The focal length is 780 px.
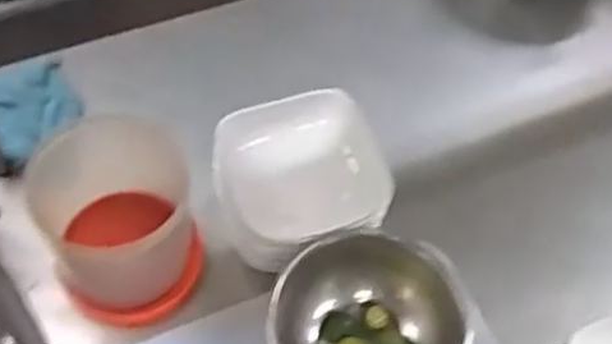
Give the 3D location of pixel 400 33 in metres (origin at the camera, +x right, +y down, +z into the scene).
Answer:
(0.130, -0.189, 1.061)

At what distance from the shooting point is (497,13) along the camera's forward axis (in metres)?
1.038

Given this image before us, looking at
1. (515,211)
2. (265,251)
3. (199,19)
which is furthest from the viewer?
(199,19)

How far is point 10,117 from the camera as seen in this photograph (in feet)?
2.737

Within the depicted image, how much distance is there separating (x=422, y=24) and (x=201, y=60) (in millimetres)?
303

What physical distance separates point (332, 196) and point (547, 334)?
274mm

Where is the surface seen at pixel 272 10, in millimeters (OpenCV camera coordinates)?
(-45, -219, 1055)

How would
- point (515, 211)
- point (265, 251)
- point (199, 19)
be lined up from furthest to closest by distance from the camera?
point (199, 19)
point (515, 211)
point (265, 251)

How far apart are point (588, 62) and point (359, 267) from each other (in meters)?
0.532

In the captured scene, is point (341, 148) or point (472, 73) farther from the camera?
point (472, 73)

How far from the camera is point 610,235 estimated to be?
34.27 inches

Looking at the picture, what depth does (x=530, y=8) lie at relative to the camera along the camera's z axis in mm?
1025

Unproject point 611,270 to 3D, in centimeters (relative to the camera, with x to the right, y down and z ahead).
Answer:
(33.4, 10.8, 84.7)

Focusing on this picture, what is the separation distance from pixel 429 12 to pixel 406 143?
7.17 inches

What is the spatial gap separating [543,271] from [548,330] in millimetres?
77

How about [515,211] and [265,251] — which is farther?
[515,211]

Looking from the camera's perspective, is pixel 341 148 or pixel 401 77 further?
pixel 401 77

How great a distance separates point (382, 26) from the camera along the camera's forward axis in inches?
41.89

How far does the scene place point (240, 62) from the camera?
1052 mm

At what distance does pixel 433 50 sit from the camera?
105.5 cm

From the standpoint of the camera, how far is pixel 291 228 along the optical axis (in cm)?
71.7

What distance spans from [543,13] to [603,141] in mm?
213

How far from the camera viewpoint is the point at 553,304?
827 millimetres
